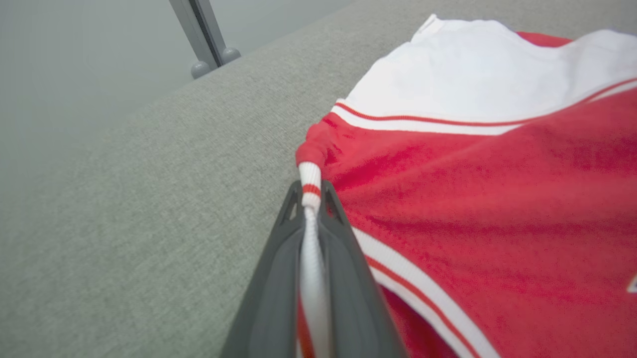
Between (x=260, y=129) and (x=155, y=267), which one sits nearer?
(x=155, y=267)

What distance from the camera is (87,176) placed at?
166mm

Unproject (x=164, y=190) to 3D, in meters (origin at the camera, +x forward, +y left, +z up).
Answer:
(0.145, 0.092, -0.010)

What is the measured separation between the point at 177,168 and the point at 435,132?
156 millimetres

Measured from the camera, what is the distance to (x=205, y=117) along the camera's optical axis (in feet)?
0.608

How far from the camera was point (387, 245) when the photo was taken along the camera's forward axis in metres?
0.100

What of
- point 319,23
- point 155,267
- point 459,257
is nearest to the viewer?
point 459,257

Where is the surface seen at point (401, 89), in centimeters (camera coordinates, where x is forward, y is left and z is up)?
(15.3, -5.3, 5.3)

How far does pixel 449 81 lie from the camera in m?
0.152

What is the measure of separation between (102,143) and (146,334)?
0.545ft

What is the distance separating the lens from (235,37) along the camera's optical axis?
488 mm

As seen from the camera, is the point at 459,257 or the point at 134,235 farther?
the point at 134,235

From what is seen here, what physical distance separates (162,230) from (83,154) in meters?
0.128

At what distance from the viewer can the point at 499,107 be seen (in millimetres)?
137

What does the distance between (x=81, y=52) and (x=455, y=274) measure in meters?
0.541

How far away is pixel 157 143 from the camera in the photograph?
0.176m

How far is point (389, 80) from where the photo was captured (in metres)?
0.158

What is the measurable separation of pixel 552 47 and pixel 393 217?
0.574 feet

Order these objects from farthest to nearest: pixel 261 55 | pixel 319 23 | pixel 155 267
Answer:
pixel 319 23 → pixel 261 55 → pixel 155 267

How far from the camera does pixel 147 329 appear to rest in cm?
10.1

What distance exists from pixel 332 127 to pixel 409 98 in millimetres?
52

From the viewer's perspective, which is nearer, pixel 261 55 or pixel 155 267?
pixel 155 267

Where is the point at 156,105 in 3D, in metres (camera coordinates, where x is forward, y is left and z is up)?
(0.221, 0.150, 0.063)
